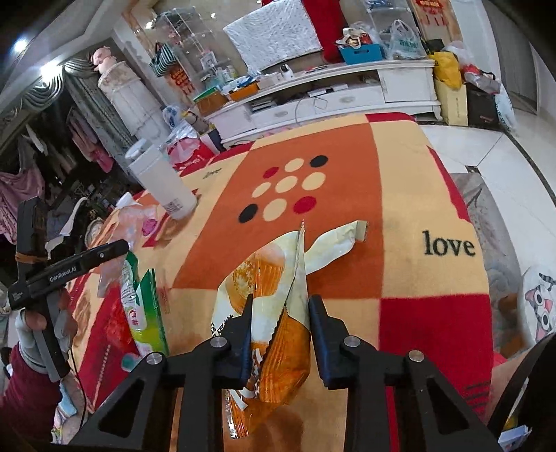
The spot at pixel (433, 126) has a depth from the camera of 1037 millimetres.
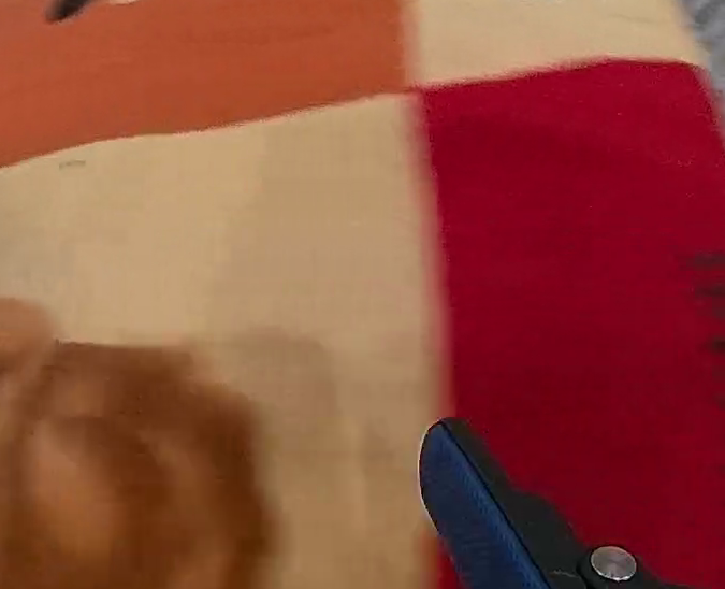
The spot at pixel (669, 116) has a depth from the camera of 186 millimetres.
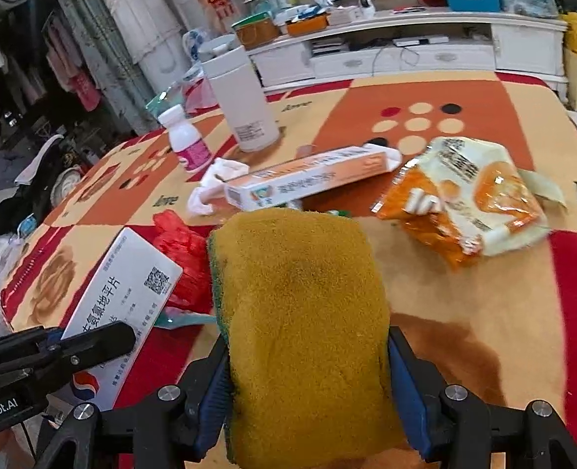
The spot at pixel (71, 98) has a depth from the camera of 2486 millimetres.
